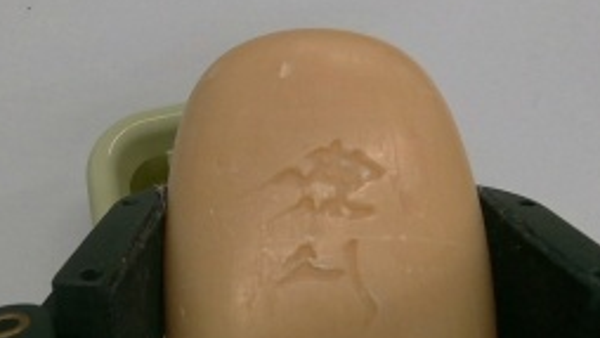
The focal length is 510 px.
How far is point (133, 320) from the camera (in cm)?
7.3
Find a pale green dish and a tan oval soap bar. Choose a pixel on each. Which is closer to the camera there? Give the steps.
Pale green dish: pixel (128, 157), depth ≈ 15.3 cm
Tan oval soap bar: pixel (331, 336), depth ≈ 7.1 cm
Depths: 7.1 < 15.3
Closer to the camera: tan oval soap bar
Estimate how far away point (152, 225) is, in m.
0.083
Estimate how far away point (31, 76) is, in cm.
19.8
